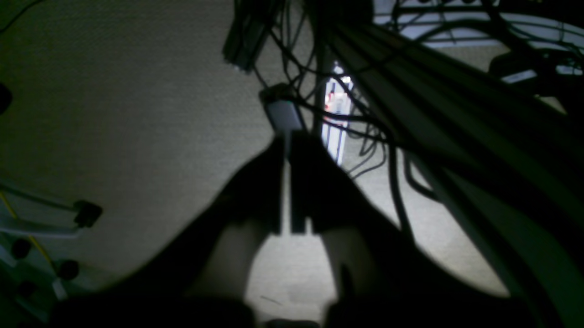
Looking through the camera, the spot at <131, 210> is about 79.0 centimetres away.
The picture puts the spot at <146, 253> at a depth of 91.3 centimetres.
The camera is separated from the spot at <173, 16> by 49.7 centimetres.
